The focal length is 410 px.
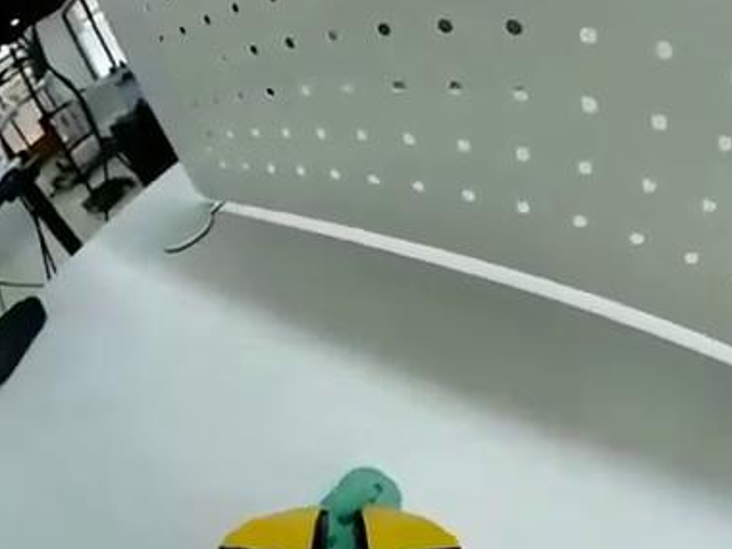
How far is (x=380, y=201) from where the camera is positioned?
216mm

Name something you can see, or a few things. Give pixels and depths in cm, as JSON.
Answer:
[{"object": "white pegboard mounting plate", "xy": [642, 93], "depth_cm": 10.1}]

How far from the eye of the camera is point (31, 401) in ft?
0.722

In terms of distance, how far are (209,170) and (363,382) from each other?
0.209m

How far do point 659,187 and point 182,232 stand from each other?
330 mm

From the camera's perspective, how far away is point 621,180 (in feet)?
0.421

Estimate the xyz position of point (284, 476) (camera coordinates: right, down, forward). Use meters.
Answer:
(-0.034, 0.085, 0.154)

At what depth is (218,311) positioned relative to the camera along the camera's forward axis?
23.7 cm

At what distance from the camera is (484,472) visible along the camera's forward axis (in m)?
0.138

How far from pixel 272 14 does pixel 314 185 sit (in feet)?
0.348

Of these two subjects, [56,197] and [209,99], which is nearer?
[209,99]

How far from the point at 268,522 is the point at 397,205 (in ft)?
0.541

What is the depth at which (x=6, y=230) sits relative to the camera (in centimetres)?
304.9

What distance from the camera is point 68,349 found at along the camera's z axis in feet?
0.822

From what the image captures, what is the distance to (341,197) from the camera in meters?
0.231

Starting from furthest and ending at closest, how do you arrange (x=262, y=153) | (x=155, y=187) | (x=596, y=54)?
(x=155, y=187)
(x=262, y=153)
(x=596, y=54)

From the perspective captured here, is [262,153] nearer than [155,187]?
Yes

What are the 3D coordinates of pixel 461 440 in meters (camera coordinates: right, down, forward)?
(0.039, 0.065, 0.150)
